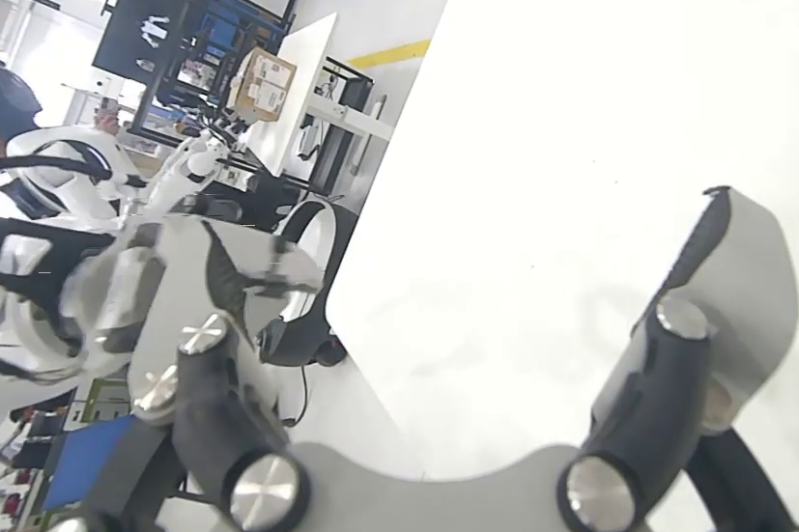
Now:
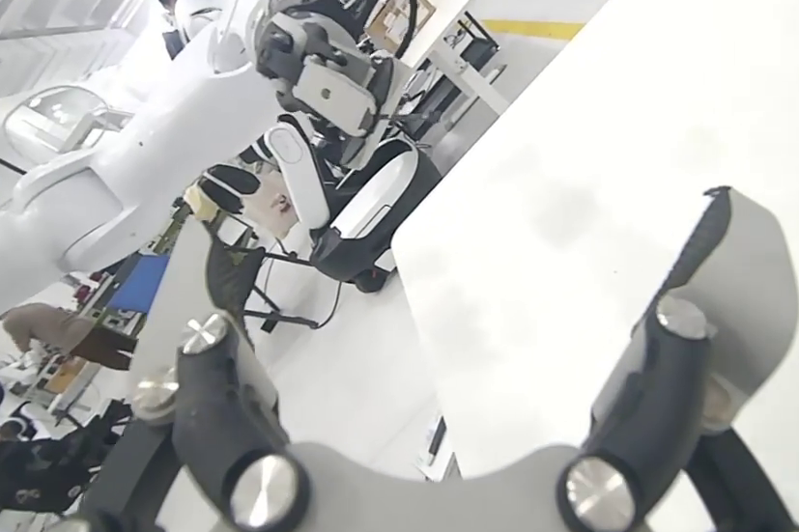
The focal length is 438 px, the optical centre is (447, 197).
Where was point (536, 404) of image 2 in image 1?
[512, 426]
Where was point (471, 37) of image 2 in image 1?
[344, 79]
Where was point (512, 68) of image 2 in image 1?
[391, 96]
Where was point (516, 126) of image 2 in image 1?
[402, 156]
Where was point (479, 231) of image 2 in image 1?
[403, 271]
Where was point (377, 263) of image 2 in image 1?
[331, 330]
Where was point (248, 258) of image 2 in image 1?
hidden
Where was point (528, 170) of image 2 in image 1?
[427, 194]
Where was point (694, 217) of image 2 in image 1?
[582, 188]
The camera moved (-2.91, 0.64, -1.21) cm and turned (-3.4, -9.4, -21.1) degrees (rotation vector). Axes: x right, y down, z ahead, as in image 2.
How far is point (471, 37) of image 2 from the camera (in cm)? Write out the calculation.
Same point in image 1: (344, 79)
Lens distortion: small
Corrected for the turn = (344, 79) rotated by (3.4, 9.4, 21.1) degrees = (469, 37)
Disparity in x = 469 - 471 = -2 px, too small to triangulate
Estimated depth ~ 263.8 cm
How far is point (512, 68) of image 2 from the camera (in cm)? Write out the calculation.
Same point in image 1: (391, 96)
Lens distortion: small
Corrected for the turn = (391, 96) rotated by (3.4, 9.4, 21.1) degrees = (507, 68)
Disparity in x = 507 - 512 = -5 px, too small to triangulate
Estimated depth ~ 229.7 cm
